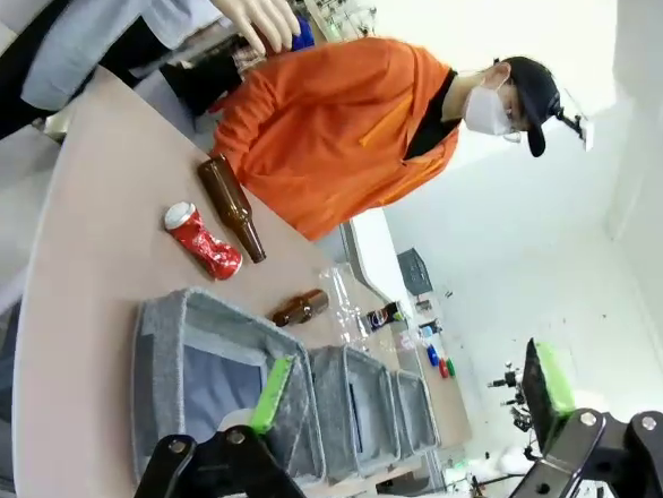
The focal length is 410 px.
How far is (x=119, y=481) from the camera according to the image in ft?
1.06

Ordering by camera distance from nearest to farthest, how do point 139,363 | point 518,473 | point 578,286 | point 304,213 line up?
1. point 139,363
2. point 304,213
3. point 518,473
4. point 578,286

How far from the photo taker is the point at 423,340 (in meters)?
2.23

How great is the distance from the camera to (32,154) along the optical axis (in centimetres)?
106.7

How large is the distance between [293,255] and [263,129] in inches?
11.76

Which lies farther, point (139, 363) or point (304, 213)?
point (304, 213)

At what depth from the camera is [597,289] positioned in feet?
11.36

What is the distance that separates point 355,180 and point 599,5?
2.53 metres

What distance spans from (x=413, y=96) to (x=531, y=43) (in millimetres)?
2115

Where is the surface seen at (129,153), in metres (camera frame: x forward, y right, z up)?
(0.532, -0.291, 0.137)

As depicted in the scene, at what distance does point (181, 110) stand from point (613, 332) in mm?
4079

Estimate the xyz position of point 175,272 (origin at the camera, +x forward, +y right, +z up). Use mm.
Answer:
(550, -219, -33)

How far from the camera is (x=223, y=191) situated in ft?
2.19

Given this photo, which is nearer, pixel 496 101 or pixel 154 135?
pixel 154 135

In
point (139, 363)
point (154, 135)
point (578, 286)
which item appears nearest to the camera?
point (139, 363)

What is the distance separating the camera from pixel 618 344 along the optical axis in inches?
125.06

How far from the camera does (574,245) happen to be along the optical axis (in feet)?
12.28

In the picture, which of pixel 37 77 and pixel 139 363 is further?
pixel 37 77

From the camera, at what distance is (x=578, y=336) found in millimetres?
3341

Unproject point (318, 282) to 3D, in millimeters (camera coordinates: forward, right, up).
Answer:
(1042, -33, -85)

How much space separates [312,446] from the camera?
55.4 cm

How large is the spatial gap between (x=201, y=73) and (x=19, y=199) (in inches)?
59.62

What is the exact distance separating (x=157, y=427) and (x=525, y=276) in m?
4.03
